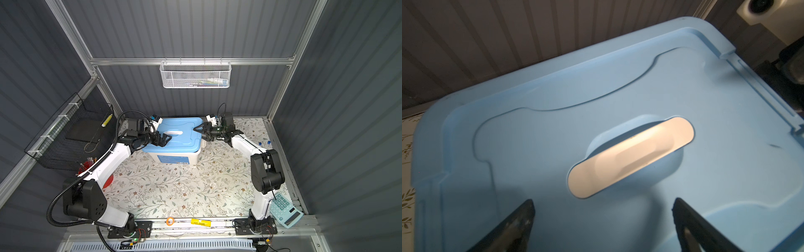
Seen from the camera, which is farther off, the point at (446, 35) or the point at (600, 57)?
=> the point at (446, 35)
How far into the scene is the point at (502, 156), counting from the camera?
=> 11.7 cm
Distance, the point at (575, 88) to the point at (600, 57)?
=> 4.2 cm
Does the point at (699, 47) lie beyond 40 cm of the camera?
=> no
